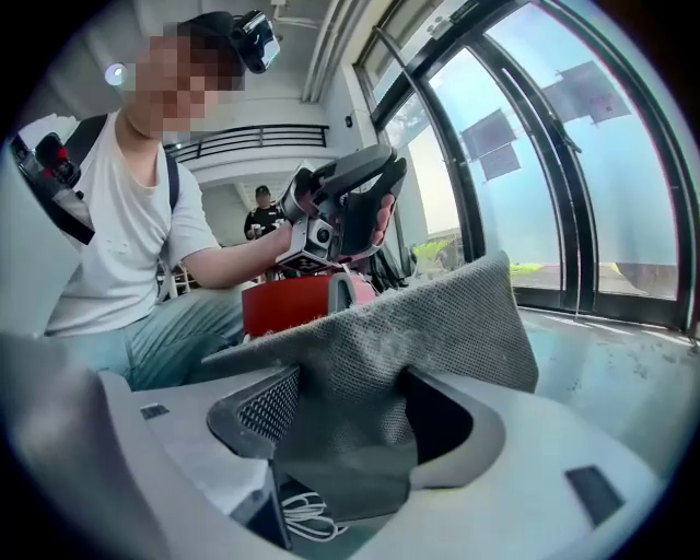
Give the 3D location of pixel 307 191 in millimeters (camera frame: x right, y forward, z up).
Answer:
(-48, 177, 107)

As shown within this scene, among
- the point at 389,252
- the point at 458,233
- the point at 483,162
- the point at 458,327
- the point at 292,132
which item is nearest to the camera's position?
the point at 458,327

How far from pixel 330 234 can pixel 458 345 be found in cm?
16.0

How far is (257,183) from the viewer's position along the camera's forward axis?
2546mm

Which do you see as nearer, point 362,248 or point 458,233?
point 362,248

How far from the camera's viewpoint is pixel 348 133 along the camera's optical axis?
1995 mm

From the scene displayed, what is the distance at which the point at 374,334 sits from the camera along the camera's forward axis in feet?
0.322

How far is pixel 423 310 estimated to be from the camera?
0.329 ft

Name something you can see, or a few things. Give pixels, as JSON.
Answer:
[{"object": "grey mesh-cloth dust bag", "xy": [422, 323]}]

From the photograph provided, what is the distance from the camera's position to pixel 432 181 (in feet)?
4.537

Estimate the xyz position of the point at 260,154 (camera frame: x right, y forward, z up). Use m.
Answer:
(-1.437, 2.123, 2.107)

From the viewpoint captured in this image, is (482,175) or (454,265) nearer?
(482,175)

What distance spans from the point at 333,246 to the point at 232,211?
442.1 cm

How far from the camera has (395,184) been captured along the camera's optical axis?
150 mm

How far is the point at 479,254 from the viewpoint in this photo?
1127mm

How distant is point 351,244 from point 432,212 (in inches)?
66.49

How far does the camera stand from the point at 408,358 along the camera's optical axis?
0.325 feet

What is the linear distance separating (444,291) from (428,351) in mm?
41
